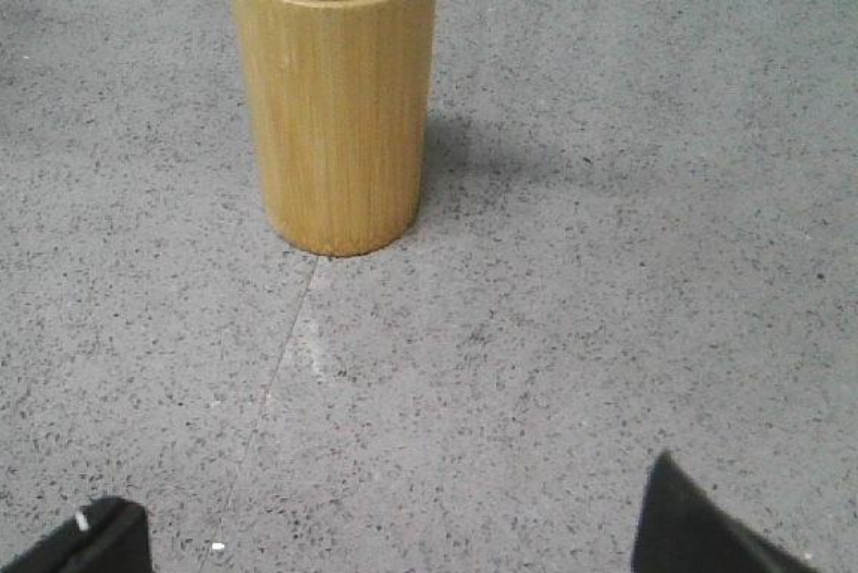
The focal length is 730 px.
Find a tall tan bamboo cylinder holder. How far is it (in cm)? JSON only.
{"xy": [335, 68], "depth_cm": 27.4}
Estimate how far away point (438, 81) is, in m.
0.440
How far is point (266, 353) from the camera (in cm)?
32.9
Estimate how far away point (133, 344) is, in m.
0.332
